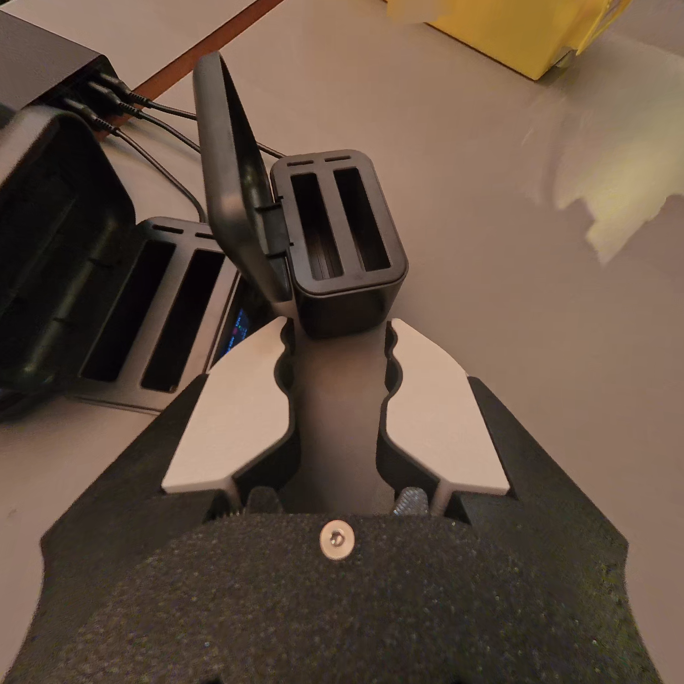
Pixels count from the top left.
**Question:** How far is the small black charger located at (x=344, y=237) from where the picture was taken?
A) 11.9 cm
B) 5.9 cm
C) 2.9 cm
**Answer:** A

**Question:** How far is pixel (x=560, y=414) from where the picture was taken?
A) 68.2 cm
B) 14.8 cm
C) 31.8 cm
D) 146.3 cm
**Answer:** B

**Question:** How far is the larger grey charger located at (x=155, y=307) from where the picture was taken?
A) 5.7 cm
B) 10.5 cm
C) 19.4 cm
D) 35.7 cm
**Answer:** B

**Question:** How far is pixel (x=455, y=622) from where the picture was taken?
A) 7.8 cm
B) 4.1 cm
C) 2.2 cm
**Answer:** B

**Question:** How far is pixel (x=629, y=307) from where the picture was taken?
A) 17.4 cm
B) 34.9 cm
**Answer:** A

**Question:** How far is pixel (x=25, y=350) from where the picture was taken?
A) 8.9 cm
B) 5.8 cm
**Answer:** A

